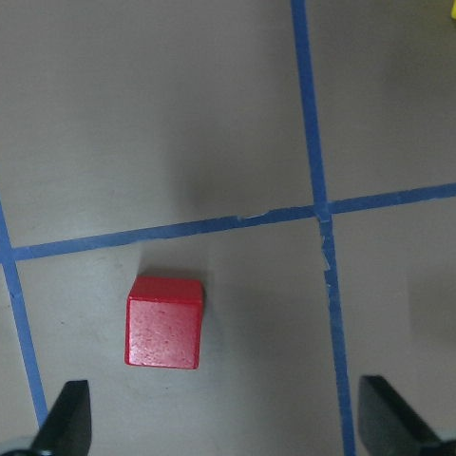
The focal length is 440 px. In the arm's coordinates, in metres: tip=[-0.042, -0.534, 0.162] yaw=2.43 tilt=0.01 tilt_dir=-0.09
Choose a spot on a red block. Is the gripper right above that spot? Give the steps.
Red block: at (163, 306)
Spot straight below the gripper: (206, 277)
Gap right in the picture ≈ -0.029 m
Gap up in the picture ≈ -0.006 m
Picture right, in the arm's axes = (cos(yaw), sin(yaw)) = (cos(2.43), sin(2.43)) = (-0.757, 0.653)
Picture up, in the arm's axes = (-sin(yaw), cos(yaw)) = (-0.653, -0.757)
Move = gap right × picture right + gap up × picture up = -0.029 × (-0.757, 0.653) + (-0.006) × (-0.653, -0.757) = (0.026, -0.014) m
New position = tip + move = (-0.042, -0.534) + (0.026, -0.014) = (-0.016, -0.548) m
Distance to move = √(0.026² + (-0.014)²) = 0.030 m
Lined up (within 0.02 m)? 0.030 ≥ 0.02, so no
